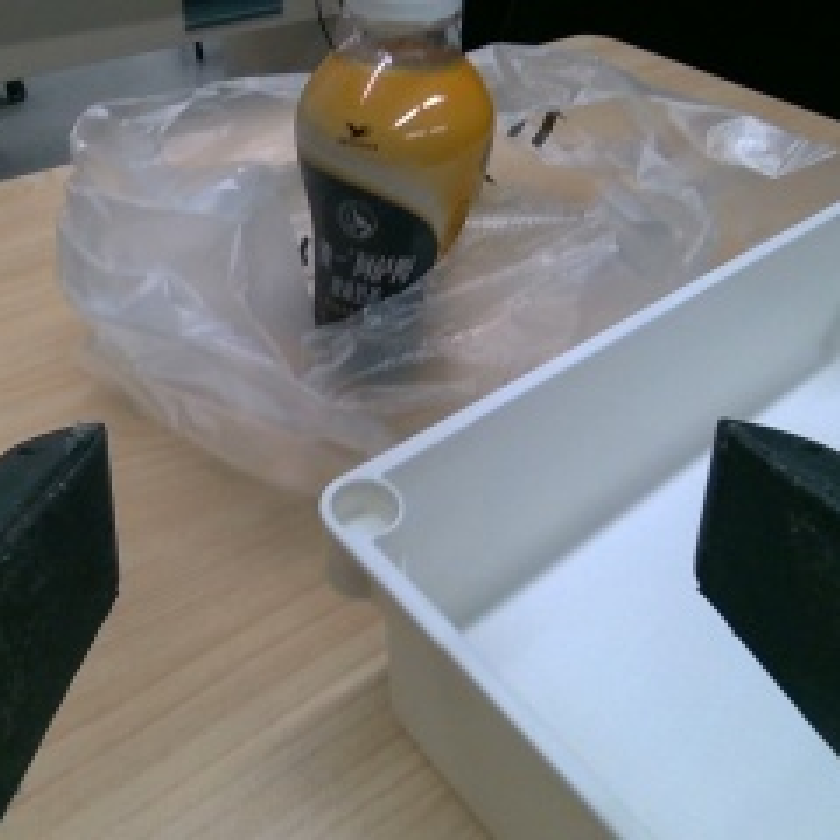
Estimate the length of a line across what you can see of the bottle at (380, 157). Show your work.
True size ~ 5.5 cm
Opposite edges: (302, 166), (490, 145)
Apparent size = sqrt((490 - 302)**2 + (166 - 145)**2) = 189 px
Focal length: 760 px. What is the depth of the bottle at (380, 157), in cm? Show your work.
Distance from the camera = focal length * true size / apparent size = 760 * 5.5 / 189 = 22.1 cm
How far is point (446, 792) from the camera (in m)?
0.20
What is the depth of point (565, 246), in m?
0.22
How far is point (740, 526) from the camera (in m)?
0.09
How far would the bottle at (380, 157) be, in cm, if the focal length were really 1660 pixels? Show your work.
Distance from the camera = focal length * true size / apparent size = 1660 * 5.5 / 189 = 48.3 cm
